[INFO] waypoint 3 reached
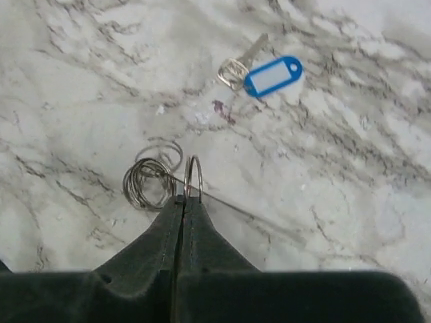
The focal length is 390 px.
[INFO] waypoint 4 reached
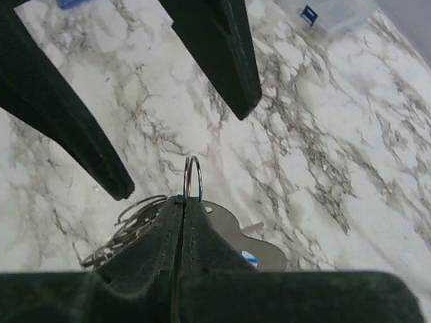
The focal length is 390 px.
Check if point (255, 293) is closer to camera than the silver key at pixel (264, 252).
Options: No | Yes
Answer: Yes
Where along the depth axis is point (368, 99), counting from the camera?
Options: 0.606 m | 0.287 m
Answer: 0.606 m
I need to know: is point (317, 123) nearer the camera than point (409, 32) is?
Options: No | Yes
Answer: Yes
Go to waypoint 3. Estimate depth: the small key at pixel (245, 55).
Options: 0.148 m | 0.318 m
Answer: 0.318 m
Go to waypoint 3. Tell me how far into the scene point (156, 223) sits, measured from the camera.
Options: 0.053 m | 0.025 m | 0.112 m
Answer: 0.112 m
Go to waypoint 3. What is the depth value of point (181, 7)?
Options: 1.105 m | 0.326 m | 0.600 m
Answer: 0.326 m
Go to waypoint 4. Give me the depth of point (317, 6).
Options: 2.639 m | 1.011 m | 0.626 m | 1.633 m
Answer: 0.626 m
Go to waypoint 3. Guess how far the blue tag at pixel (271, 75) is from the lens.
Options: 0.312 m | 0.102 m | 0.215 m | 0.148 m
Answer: 0.312 m
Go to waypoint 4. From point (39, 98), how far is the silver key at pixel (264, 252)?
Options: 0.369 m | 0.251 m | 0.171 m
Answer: 0.369 m
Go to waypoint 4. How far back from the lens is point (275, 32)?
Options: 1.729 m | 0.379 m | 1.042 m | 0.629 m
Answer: 0.629 m
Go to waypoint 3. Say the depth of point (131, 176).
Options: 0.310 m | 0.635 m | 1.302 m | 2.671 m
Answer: 0.310 m
